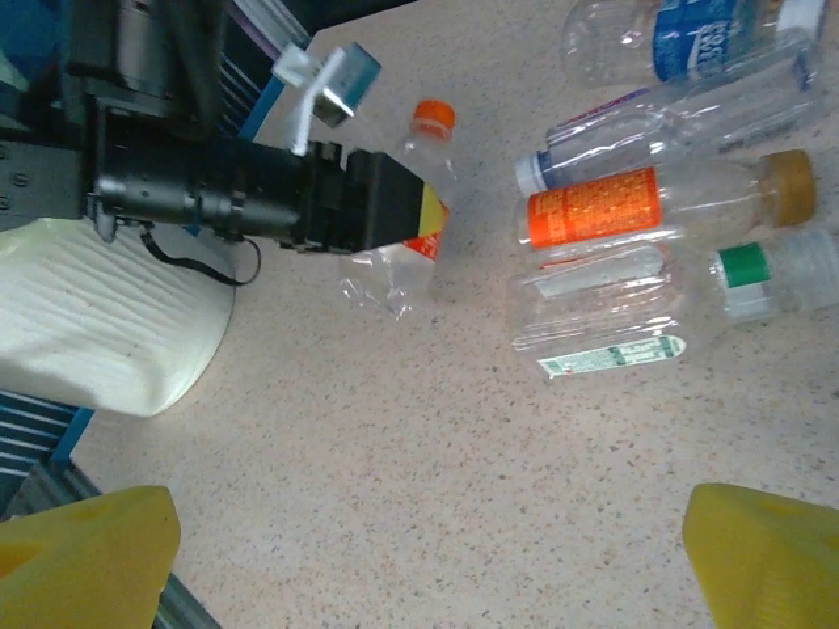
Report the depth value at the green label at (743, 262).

10.0 in or so.

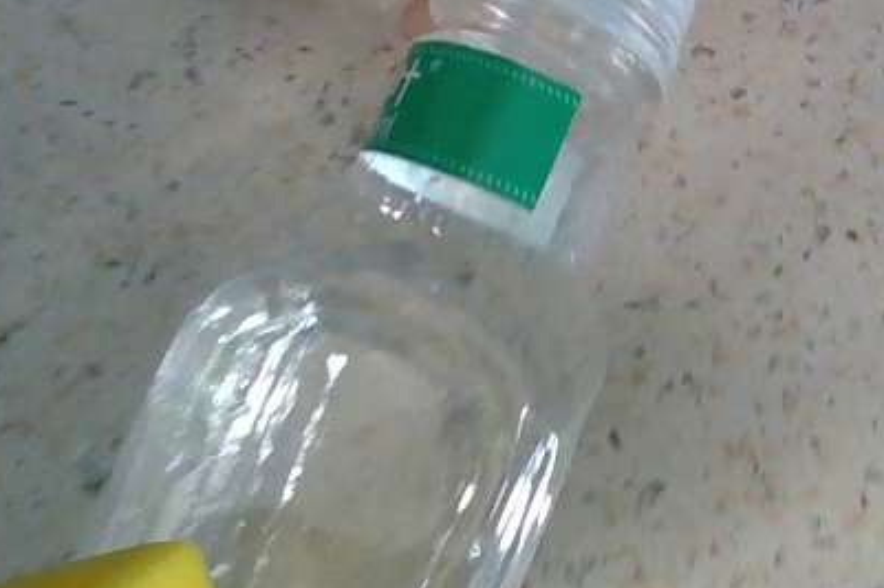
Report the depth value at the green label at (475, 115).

4.8 in or so.

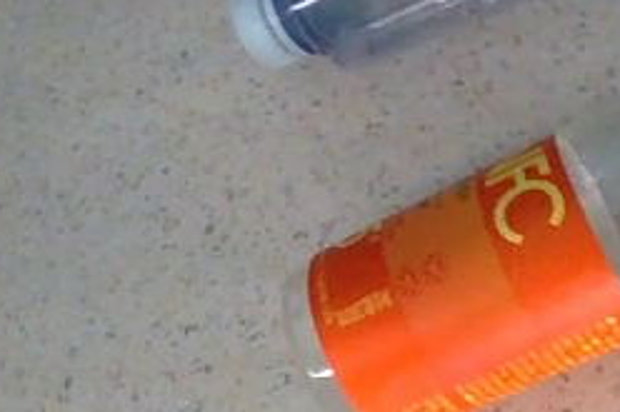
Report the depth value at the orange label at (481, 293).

9.3 in or so.

